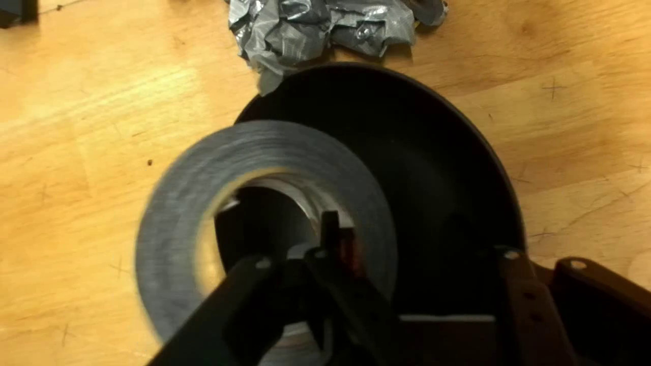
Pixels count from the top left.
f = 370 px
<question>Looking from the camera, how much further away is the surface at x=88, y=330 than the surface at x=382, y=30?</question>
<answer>With the surface at x=382, y=30 set to zero depth, the surface at x=88, y=330 sits at 2.5 inches.</answer>
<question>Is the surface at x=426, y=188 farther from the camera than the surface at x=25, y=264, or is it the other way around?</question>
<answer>Measured from the camera, the farther of the surface at x=426, y=188 and the surface at x=25, y=264 is the surface at x=25, y=264.</answer>
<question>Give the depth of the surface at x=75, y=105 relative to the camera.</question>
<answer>Measured from the camera, the surface at x=75, y=105 is 11.5 inches away.</answer>
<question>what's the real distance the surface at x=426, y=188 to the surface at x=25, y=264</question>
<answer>In the real scene, the surface at x=426, y=188 and the surface at x=25, y=264 are separated by 12.3 inches, point to point.</answer>
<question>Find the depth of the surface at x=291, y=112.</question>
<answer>Along the camera's viewing axis, the surface at x=291, y=112 is 8.8 inches out.</answer>
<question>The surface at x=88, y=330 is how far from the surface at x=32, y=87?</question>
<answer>The surface at x=88, y=330 lies at a distance from the surface at x=32, y=87 of about 7.7 inches.</answer>
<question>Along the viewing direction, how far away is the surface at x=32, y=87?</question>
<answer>The depth of the surface at x=32, y=87 is 11.7 inches.</answer>
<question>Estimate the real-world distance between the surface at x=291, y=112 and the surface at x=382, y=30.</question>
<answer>The real-world distance between the surface at x=291, y=112 and the surface at x=382, y=30 is approximately 2.9 inches.</answer>
